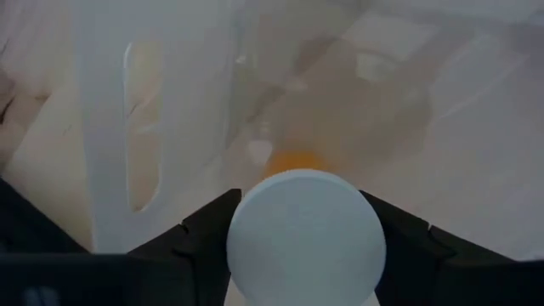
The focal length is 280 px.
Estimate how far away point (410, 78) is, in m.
0.133
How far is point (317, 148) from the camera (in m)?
0.151
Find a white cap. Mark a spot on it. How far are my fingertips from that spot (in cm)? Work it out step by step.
Where the fingertips would meet: pixel (299, 204), depth ≈ 11.0 cm
White cap: pixel (307, 240), depth ≈ 7.2 cm
Ahead = object depth - fingertip depth = 7.2 - 11.0 = -3.8 cm
Right of the fingertips ≈ -0.1 cm
Down from the fingertips ≈ 0.3 cm
Total distance = √(ahead² + right² + down²) = √((-3.8)² + (-0.1)² + 0.3²) = 3.8 cm
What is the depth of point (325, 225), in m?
0.072
